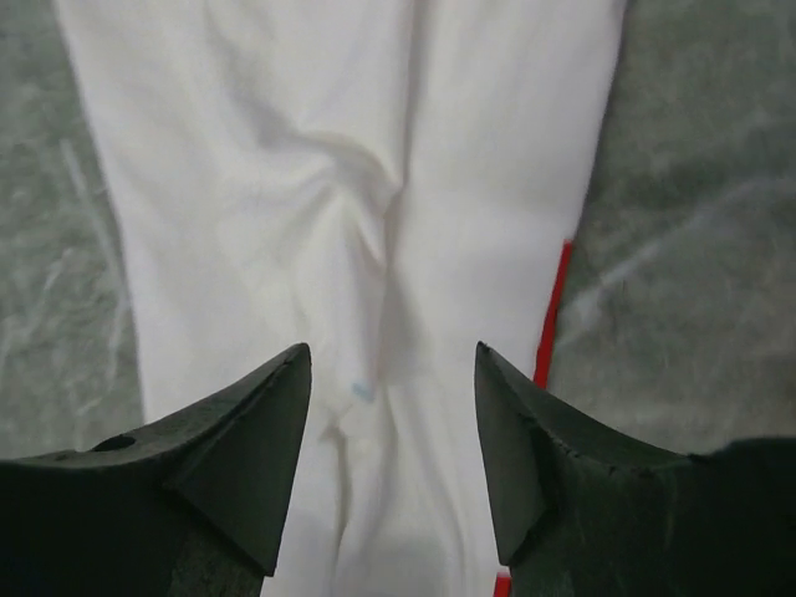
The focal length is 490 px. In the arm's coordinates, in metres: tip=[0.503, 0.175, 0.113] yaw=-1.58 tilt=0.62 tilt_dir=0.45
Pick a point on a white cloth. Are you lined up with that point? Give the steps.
White cloth: at (346, 177)
Going straight down, the gripper lands at: (456, 277)
Error right in the image ≈ -0.052 m
Error up in the image ≈ 0.045 m
Image right, in the arm's axes = (cos(yaw), sin(yaw)) = (cos(-1.58), sin(-1.58)) = (-0.009, -1.000)
Image up, in the arm's axes = (-sin(yaw), cos(yaw)) = (1.000, -0.009)
Move = error right · image right + error up · image up = -0.052 · (-0.009, -1.000) + 0.045 · (1.000, -0.009) = (0.045, 0.052) m
Target = tip + move = (0.503, 0.175) + (0.045, 0.052) = (0.548, 0.227) m
Length of the move = √(0.045² + 0.052²) = 0.069 m
Lined up (within 0.02 m)? 0.069 ≥ 0.02, so no
